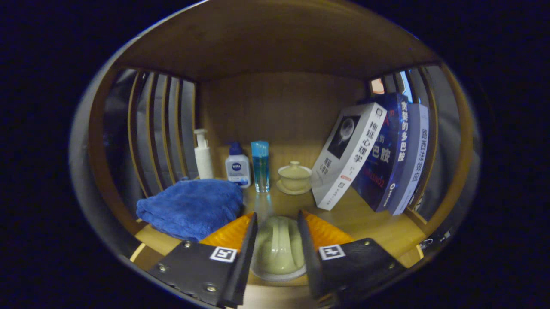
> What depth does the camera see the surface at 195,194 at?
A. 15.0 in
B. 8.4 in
B
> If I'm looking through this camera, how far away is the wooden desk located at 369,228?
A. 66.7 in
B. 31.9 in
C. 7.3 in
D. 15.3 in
C
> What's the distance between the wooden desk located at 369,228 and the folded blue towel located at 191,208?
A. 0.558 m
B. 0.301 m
B
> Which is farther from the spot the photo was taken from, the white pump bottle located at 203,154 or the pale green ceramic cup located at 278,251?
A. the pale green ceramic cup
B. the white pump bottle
B
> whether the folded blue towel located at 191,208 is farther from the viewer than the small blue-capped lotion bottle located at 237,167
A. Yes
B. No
B
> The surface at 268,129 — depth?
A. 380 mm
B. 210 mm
A
